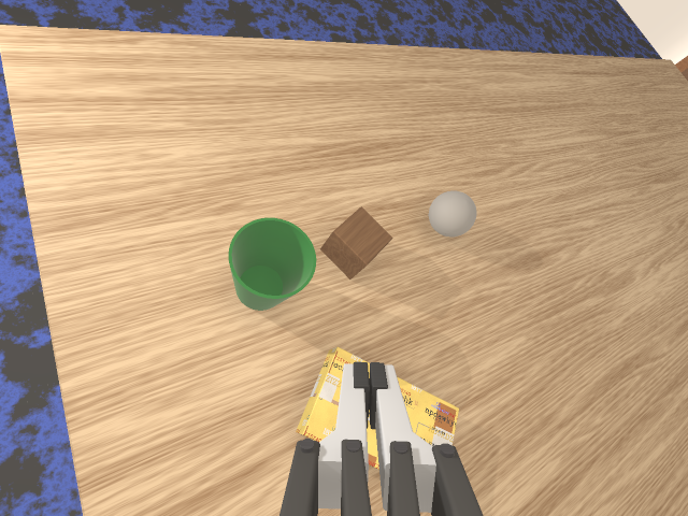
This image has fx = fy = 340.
Question: Please tell me the depth of the cube at (356,243) as seen from the camera. In centimetres, please.
Answer: about 41.0 centimeters

Question: Please tell me the depth of the cup at (270,262) as seen from the camera. In centimetres, please.
Answer: about 40.8 centimeters

Question: Please tell me the depth of the surface at (24,100) as seen from the camera. In centimetres, please.
Answer: about 39.2 centimeters

Question: Please tell me the depth of the ball at (453,213) as seen from the camera. In centimetres, please.
Answer: about 48.4 centimeters

Question: Please tell me the depth of the surface at (256,496) as seen from the camera. In centimetres, please.
Answer: about 33.0 centimeters

Question: Please tell me the depth of the surface at (614,364) as seen from the camera. In centimetres, please.
Answer: about 57.0 centimeters

